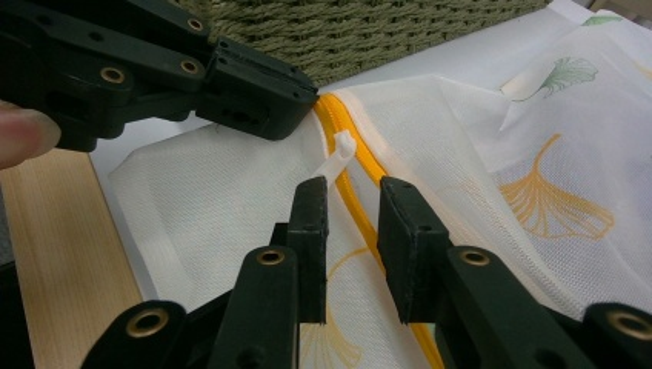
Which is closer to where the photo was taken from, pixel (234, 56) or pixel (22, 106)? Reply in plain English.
Depth-wise, of pixel (234, 56) and pixel (22, 106), the nearer is pixel (22, 106).

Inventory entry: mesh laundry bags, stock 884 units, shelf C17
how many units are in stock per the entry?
884 units

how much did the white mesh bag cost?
Can't tell from the photo.

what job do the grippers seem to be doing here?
Working a bag's zipper, opening or closing it.

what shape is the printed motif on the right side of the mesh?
It's a fan-shaped leaf with a thin curved stem.

